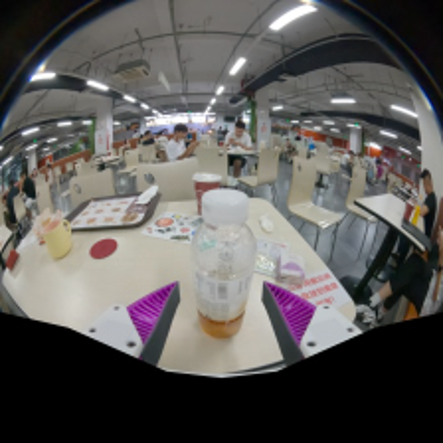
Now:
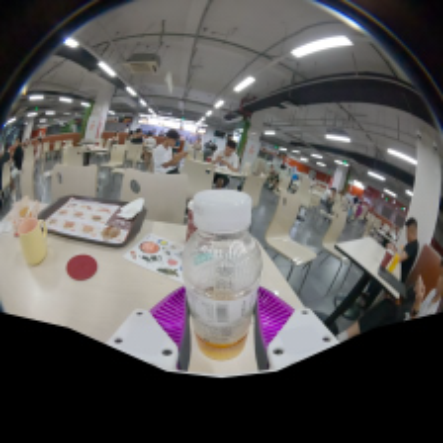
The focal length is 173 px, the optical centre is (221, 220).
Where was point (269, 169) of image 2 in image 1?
[286, 143]
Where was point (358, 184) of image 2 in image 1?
[375, 145]
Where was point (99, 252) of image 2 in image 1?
[119, 234]
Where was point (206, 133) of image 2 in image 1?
[216, 120]
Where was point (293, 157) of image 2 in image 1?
[307, 127]
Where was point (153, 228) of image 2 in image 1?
[167, 207]
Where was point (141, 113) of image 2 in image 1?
[146, 116]
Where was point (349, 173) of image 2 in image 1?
[363, 135]
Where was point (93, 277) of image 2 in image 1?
[114, 254]
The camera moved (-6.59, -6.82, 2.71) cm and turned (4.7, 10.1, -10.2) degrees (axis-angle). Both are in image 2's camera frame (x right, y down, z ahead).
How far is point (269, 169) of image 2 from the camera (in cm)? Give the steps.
Match in image 1: (286, 143)
Lens distortion: too large to triangulate
Estimated depth ≈ 678.2 cm
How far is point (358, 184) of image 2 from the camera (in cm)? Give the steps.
Match in image 1: (375, 145)
Lens distortion: too large to triangulate
Estimated depth ≈ 596.7 cm
